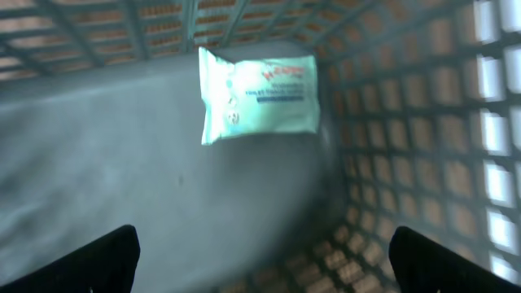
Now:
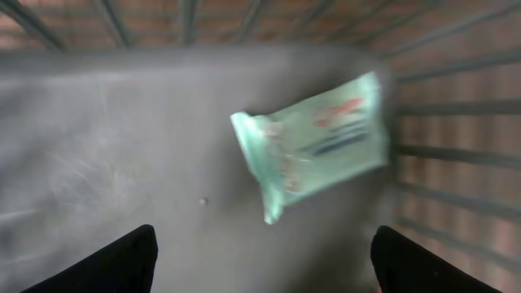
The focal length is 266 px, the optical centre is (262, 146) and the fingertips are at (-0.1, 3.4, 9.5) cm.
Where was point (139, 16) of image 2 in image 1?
[105, 45]
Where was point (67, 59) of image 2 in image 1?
[56, 82]
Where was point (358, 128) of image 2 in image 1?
[297, 90]
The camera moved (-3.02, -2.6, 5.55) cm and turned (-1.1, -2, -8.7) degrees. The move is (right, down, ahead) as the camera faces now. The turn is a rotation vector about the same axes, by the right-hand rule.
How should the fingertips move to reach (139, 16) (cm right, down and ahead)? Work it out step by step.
Match in image 1: (105, 45)
Lens distortion: small
With the camera's turn undone = (105, 45) rotated by (1.1, 2, 8.7) degrees = (133, 19)
Disparity in x = 133 - 139 = -6 px, too small to triangulate
Estimated depth ≈ 12.8 cm
Right of the camera ≈ -6.0 cm
Down from the camera ≈ -6.4 cm
Offset = (right, down, depth) - fingertips = (-6.0, -6.4, 12.8) - (-0.1, 3.4, 9.5) = (-5.9, -9.8, 3.3) cm
Between the fingers? no
